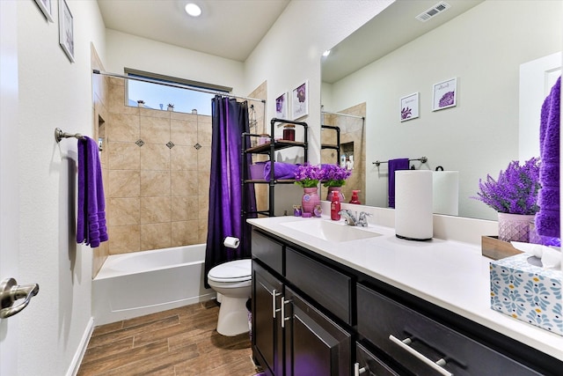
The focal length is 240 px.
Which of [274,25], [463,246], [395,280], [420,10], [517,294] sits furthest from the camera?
[274,25]

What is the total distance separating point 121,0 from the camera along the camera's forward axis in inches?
80.9

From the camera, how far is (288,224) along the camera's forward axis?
140cm

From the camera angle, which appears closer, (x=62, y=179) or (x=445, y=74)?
(x=445, y=74)

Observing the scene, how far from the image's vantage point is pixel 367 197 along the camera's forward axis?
4.67 ft

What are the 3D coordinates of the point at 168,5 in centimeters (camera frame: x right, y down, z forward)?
(-99, -160, 212)

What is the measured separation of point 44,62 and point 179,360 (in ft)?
5.78

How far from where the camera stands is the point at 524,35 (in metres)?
0.79

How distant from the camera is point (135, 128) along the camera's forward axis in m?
2.69

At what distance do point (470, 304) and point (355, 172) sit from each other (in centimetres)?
110

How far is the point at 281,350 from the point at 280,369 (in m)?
0.10

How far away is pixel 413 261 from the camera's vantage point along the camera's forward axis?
708 mm

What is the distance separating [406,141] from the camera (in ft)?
3.90

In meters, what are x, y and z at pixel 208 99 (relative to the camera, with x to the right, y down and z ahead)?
(-0.93, -1.14, 3.09)

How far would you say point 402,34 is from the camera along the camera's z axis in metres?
1.19

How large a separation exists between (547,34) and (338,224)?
3.41 ft

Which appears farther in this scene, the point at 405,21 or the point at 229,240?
the point at 229,240

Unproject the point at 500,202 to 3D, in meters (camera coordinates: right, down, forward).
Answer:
(0.69, 0.04, 0.76)

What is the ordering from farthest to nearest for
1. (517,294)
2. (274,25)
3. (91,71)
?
1. (274,25)
2. (91,71)
3. (517,294)

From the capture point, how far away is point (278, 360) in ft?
3.70

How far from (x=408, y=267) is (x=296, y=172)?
3.98 ft

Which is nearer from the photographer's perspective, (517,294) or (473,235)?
(517,294)

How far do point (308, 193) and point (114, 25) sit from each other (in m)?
2.59
